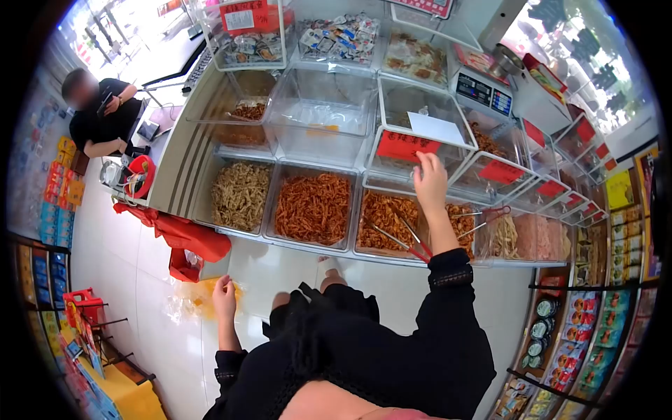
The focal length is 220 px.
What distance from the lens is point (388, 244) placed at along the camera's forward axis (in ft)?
2.766

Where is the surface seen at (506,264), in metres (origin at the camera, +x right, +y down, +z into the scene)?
(0.740, 0.257, 0.711)

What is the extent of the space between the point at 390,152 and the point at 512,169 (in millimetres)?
410

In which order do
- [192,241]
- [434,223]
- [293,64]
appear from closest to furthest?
[434,223] < [293,64] < [192,241]

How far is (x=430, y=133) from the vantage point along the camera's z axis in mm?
495

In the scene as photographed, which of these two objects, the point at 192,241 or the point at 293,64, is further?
the point at 192,241

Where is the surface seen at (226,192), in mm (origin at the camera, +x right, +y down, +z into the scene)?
(-410, -51, 723)

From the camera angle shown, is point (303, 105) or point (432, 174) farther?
point (303, 105)

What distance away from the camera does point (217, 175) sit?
0.766 metres

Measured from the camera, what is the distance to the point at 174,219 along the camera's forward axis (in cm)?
67.0

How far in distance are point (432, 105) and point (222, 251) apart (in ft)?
3.753

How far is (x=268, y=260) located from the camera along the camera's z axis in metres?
1.574

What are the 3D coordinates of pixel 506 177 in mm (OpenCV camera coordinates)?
(565, -95, 559)

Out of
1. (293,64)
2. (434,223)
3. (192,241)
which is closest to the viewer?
(434,223)

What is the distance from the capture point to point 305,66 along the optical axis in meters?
0.616

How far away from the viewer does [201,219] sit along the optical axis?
0.705 m

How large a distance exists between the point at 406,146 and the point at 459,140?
156 mm

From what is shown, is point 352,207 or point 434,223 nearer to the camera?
point 434,223

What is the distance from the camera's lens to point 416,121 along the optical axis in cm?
51.1

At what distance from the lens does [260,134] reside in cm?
74.5

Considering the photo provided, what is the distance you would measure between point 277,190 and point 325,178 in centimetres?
18.7

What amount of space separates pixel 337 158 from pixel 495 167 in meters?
0.541

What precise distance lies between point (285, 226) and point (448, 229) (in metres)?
0.532
